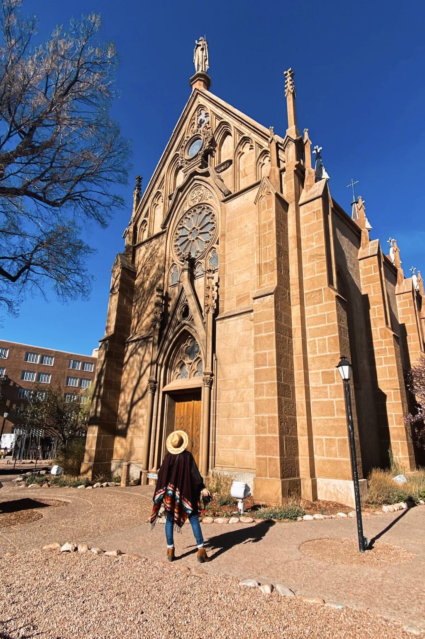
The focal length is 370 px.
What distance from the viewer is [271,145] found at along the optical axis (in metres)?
12.5

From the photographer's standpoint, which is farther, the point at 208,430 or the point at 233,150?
the point at 233,150

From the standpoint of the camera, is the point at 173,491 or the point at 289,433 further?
the point at 289,433

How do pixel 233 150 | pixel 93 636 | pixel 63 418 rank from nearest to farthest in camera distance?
pixel 93 636 → pixel 233 150 → pixel 63 418

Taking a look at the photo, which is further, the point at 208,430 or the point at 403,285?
the point at 403,285

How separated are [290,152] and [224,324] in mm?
6088

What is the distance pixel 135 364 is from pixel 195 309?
13.3 feet

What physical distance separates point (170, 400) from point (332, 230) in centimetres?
817

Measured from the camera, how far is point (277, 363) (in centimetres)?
932

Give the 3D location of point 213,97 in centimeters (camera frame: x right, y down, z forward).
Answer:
(6, -975, 1609)

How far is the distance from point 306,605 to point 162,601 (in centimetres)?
141

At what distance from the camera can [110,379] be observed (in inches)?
597

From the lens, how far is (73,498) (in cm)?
973

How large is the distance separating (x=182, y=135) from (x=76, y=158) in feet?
20.2

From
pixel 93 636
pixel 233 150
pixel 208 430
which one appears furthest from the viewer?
pixel 233 150

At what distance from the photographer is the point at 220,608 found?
347cm

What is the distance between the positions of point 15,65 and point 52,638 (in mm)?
14590

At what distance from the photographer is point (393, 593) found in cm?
387

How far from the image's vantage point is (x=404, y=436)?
40.7 feet

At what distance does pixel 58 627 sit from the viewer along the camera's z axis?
3131 millimetres

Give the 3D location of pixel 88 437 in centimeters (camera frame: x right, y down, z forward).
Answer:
(-487, 462, 1437)

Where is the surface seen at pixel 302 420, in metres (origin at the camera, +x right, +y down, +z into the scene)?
(2.32, 2.61, 9.48)

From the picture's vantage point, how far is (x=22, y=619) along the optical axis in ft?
10.7
